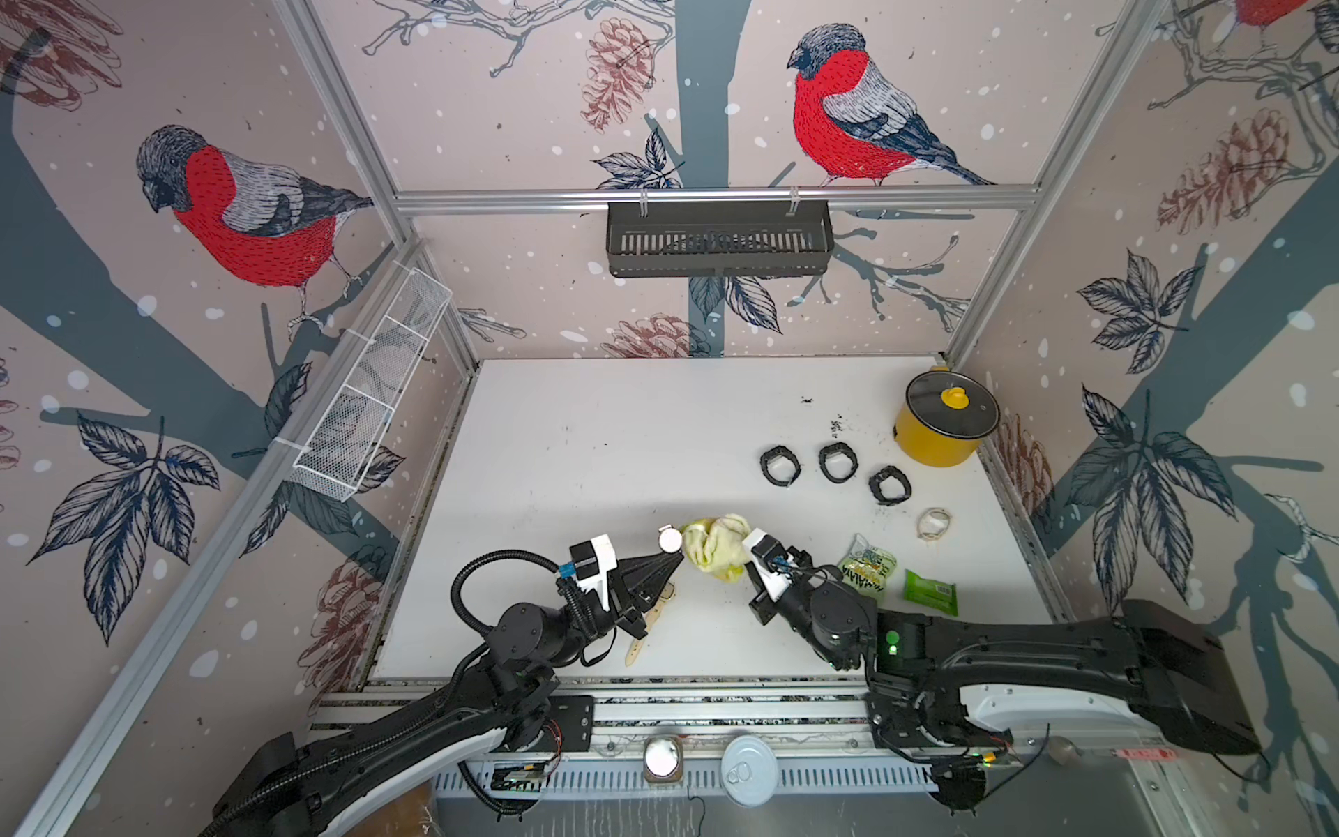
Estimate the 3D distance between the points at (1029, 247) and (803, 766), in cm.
101.4
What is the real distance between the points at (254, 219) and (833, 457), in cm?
100.8
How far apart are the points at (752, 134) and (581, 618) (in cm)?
82.6
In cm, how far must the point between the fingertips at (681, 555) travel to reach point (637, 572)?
6.2
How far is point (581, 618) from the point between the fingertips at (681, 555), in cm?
14.2
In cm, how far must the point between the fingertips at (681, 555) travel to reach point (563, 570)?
15.5
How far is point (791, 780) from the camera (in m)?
0.706
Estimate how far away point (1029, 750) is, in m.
0.727
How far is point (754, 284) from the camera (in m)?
1.129
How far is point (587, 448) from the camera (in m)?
1.080
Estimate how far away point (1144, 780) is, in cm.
70.4
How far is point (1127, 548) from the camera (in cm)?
76.5
